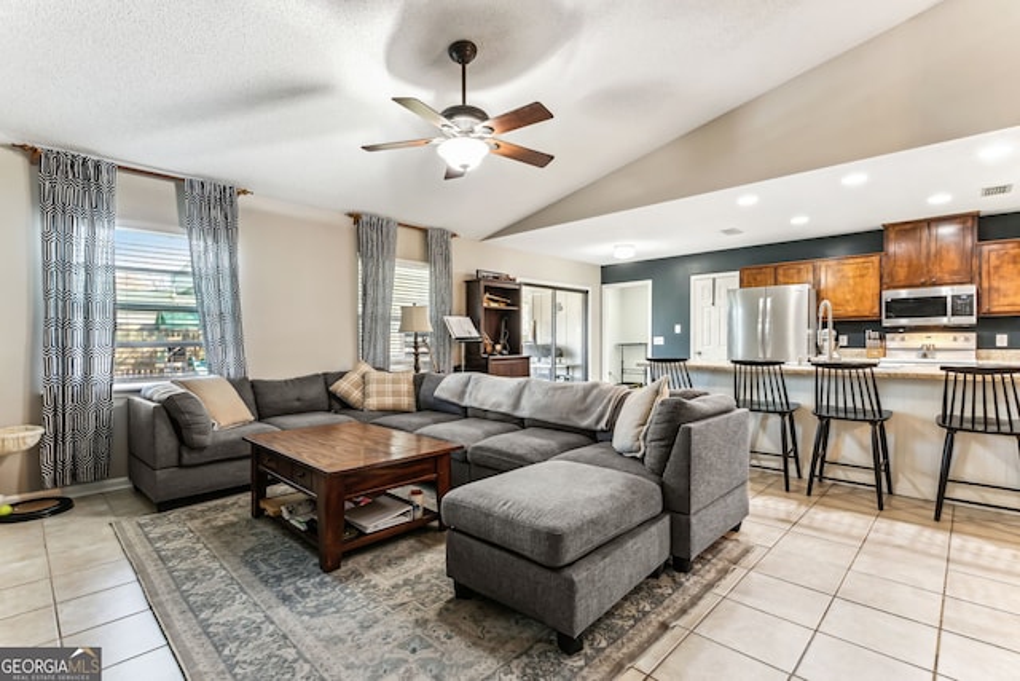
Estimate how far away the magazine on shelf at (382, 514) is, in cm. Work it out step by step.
Endpoints: (347, 523), (408, 503)
Actual span ≈ 36.2 cm
Span in the image = √((408 − 347)² + (523 − 503)²) = 64 px
Focal length ≈ 470 px
Distance = focal length × actual span ÷ span in the image = 470 × 36.2 ÷ 64 = 265.8 cm
